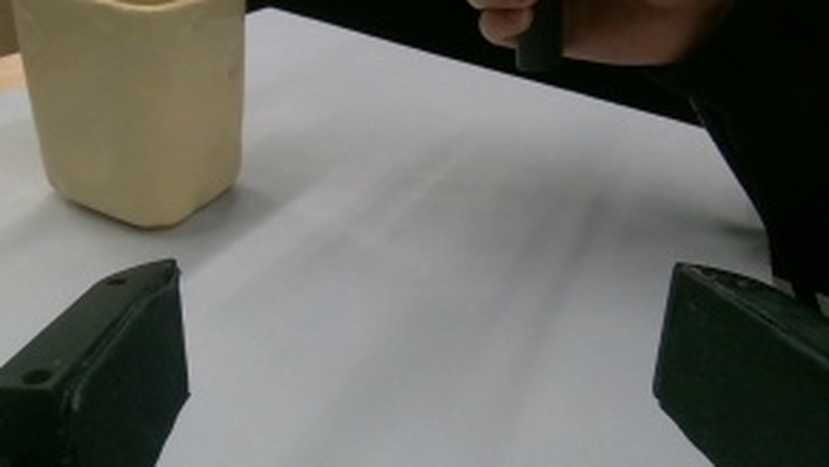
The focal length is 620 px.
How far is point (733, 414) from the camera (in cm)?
8.2
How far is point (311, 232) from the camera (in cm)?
33.8
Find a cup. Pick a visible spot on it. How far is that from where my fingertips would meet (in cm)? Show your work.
Where the fingertips would meet: pixel (414, 301), depth ≈ 11.2 cm
Cup: pixel (129, 38), depth ≈ 25.1 cm
Ahead = object depth - fingertip depth = 25.1 - 11.2 = 13.9 cm
Right of the fingertips ≈ -10.4 cm
Down from the fingertips ≈ -10.5 cm
Straight-line distance = √(ahead² + right² + down²) = √(13.9² + (-10.4)² + (-10.5)²) = 20.3 cm
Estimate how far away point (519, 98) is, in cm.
53.1
